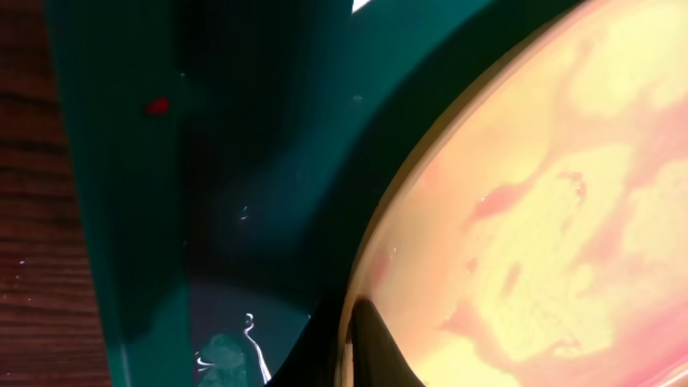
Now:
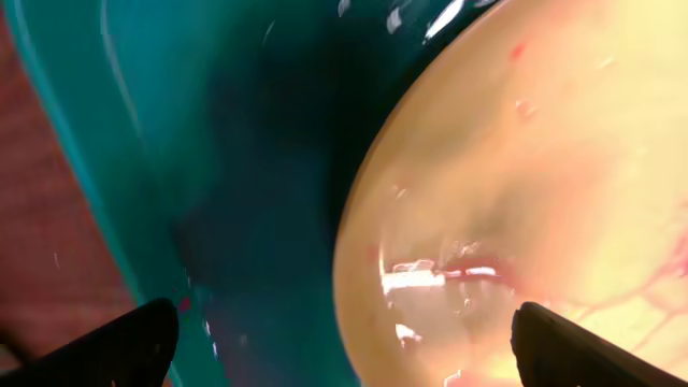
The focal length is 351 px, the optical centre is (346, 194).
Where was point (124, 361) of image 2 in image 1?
on the gripper
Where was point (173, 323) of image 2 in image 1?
on the gripper
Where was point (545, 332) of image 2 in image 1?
on the gripper
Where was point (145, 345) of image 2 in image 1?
on the gripper
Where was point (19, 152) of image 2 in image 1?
out of view
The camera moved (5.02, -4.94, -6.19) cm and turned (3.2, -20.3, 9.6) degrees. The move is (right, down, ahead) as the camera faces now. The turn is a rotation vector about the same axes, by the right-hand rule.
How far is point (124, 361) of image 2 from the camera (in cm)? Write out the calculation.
Same point in image 1: it moves with the camera, so can't triangulate
Depth by eye: about 7.3 cm
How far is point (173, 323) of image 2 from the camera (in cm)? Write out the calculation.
Same point in image 1: it moves with the camera, so can't triangulate
Depth by eye: about 9.4 cm
